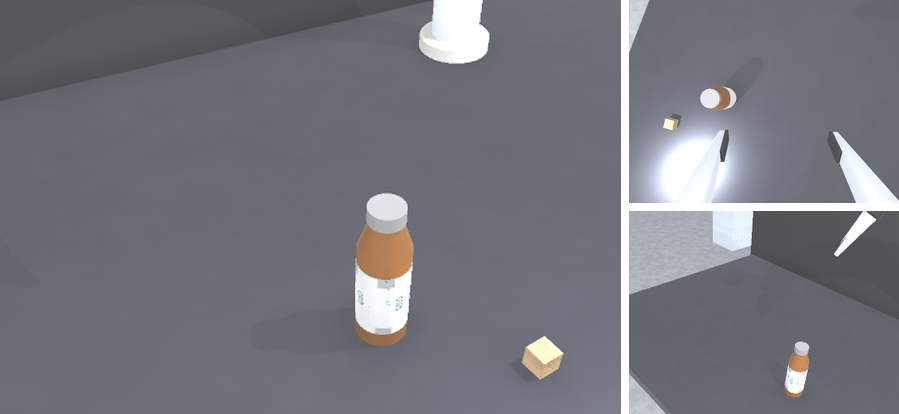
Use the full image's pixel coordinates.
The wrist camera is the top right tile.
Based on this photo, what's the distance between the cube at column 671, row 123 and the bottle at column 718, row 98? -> About 18.1 cm, straight-line.
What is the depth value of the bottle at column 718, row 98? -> Around 32.3 cm.
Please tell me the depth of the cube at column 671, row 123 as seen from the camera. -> Around 44.3 cm.
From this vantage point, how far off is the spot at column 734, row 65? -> I'd estimate 45.7 cm.
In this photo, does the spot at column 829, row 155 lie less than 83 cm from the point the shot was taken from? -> Yes.
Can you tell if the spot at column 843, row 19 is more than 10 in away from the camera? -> Yes.
